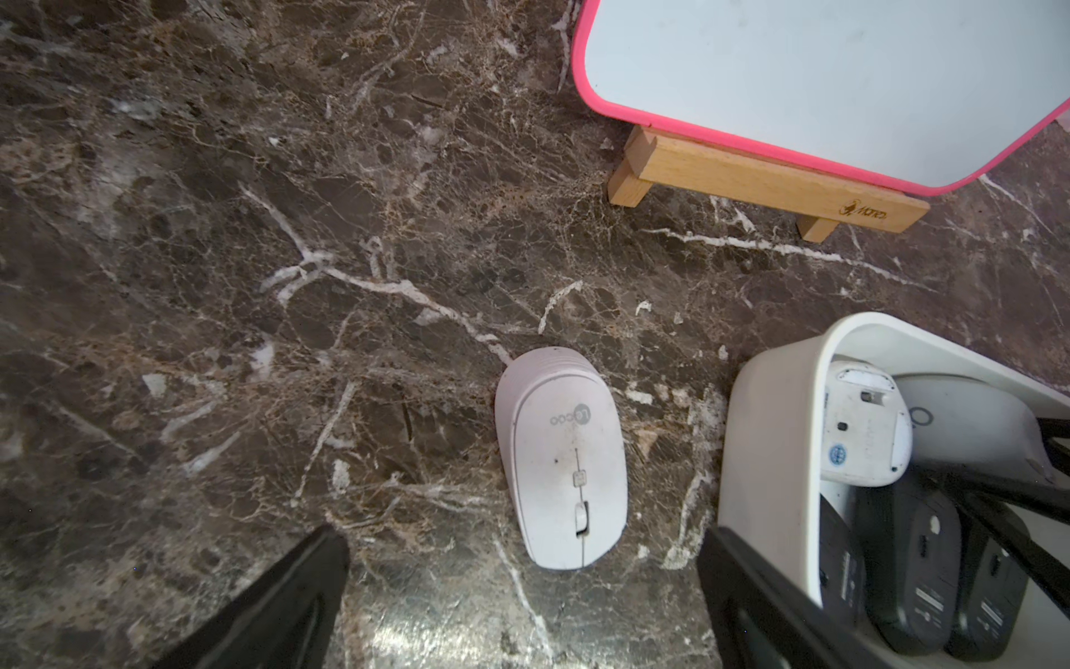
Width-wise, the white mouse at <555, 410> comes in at 5.7 cm.
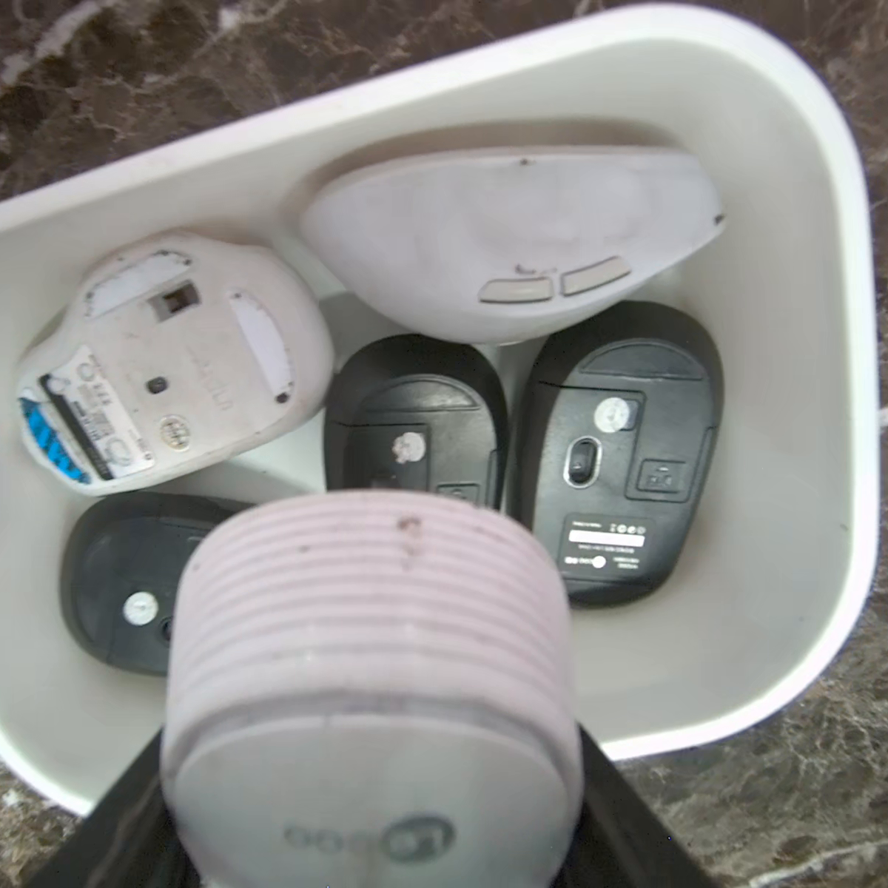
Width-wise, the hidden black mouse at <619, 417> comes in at 5.6 cm.
